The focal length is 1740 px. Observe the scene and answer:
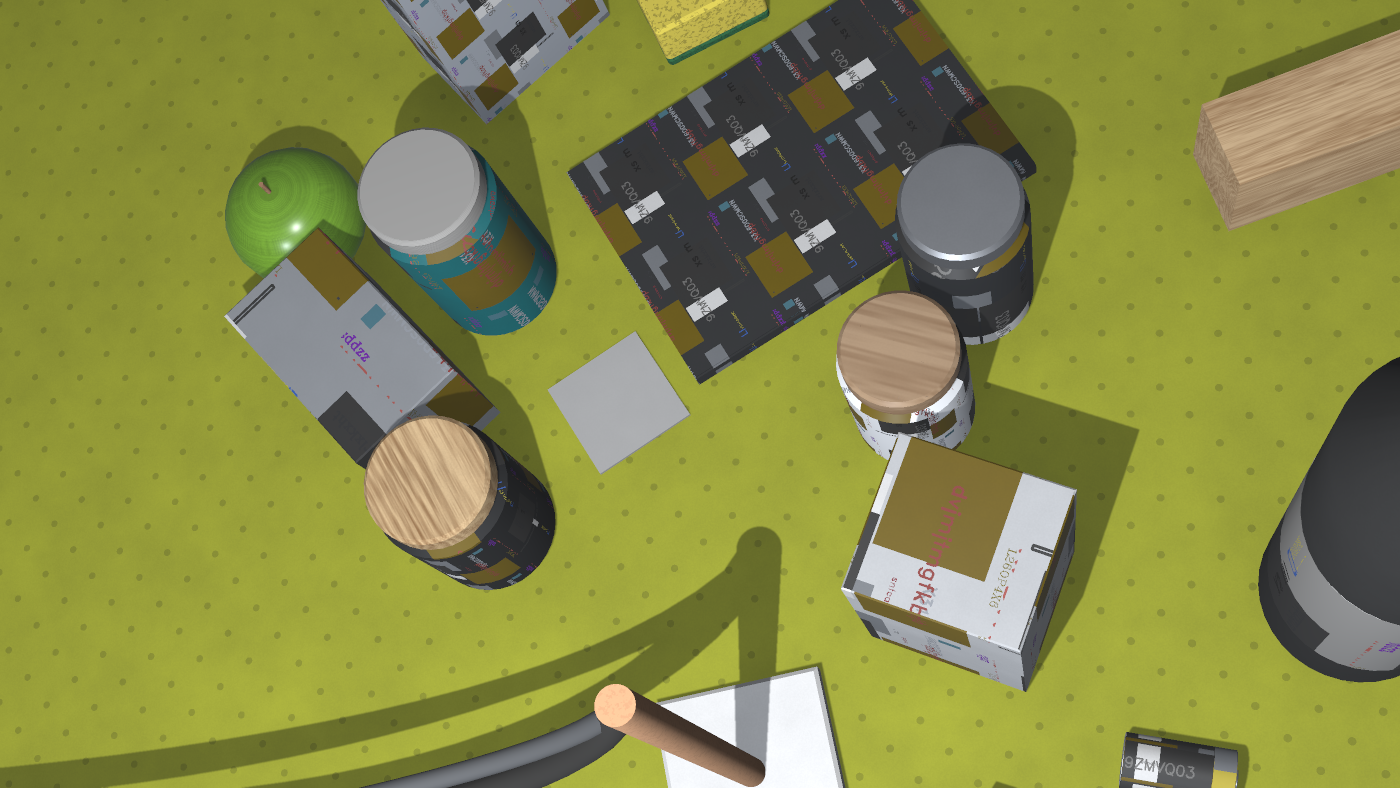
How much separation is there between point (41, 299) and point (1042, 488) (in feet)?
1.964

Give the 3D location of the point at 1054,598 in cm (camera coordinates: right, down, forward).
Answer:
(16.5, 9.5, 81.1)

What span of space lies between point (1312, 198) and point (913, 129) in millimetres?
204

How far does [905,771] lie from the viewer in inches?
32.75

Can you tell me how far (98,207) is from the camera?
1013mm

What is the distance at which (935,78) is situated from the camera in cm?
92.1

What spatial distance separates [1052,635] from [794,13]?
0.368 metres

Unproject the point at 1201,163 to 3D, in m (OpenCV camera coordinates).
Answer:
(0.254, -0.117, 0.881)

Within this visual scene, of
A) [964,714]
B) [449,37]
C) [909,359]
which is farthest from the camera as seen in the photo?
[449,37]

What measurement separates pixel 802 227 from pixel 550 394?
6.28 inches

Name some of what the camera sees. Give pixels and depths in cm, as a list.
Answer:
- tile (618, 402): 91.2 cm

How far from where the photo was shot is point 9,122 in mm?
1042

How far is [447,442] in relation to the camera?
2.654ft

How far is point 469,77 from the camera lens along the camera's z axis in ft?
3.062

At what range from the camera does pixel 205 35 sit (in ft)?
3.388

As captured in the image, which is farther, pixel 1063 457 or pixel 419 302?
pixel 419 302

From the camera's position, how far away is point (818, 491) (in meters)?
0.880

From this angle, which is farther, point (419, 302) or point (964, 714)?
point (419, 302)
